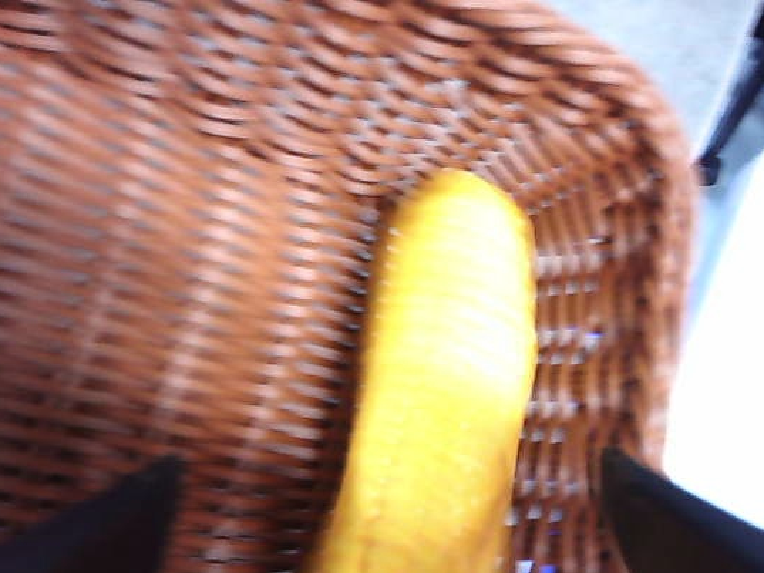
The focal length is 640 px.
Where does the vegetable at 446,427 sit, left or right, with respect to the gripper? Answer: Hmm, right.
